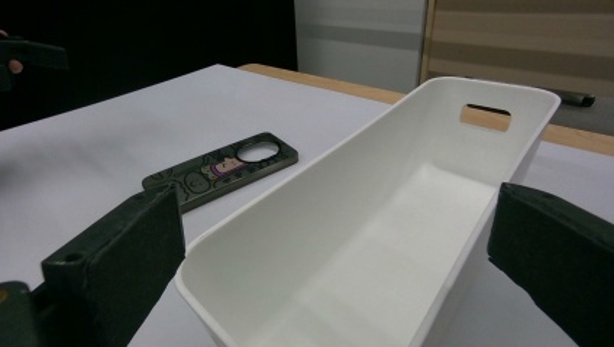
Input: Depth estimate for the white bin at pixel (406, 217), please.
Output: 27.0 centimetres.
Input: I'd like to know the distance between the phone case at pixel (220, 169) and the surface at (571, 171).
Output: The distance is about 35.6 centimetres.
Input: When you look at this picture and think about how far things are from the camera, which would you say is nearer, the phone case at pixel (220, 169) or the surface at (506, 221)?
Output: Pretty sure it's the surface at (506, 221).
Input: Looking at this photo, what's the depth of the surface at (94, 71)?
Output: It's roughly 99.5 centimetres from the lens.
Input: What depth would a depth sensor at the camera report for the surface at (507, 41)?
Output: Estimated at 121.8 centimetres.
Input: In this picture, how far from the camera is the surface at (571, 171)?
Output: I'd say 30.7 centimetres.
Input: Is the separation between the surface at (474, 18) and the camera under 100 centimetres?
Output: no
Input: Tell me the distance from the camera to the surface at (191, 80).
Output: 67.5 centimetres, roughly.
